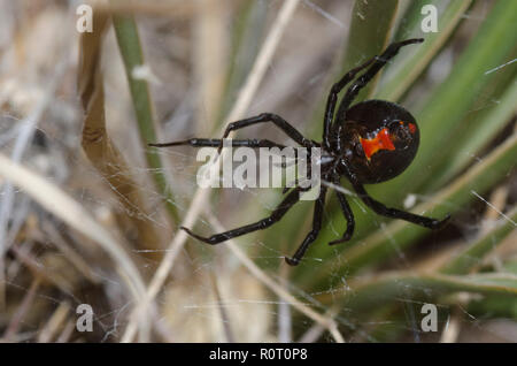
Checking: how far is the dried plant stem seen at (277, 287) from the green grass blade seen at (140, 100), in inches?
1.2in
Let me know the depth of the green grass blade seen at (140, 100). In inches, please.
3.9in
